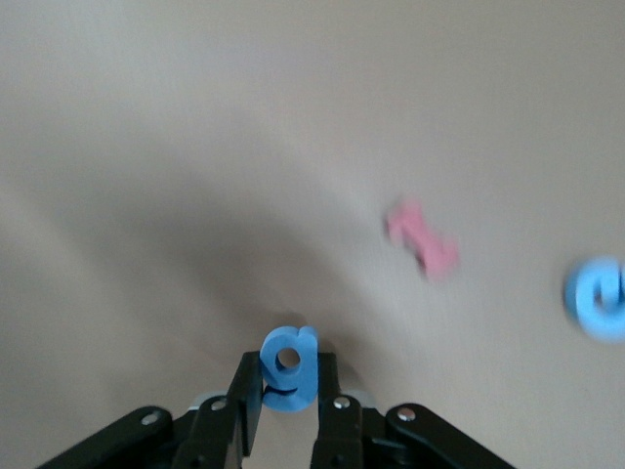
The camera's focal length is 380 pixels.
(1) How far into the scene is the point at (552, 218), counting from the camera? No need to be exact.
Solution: I'd say 17 cm.
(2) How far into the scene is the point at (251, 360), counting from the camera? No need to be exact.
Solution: I'd say 15 cm.
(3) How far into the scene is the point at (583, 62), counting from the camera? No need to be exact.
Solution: I'd say 17 cm.
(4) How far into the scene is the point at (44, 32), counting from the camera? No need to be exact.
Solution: I'd say 17 cm.
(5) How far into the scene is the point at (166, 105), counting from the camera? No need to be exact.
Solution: I'd say 17 cm.
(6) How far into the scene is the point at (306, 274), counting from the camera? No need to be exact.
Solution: I'd say 17 cm.
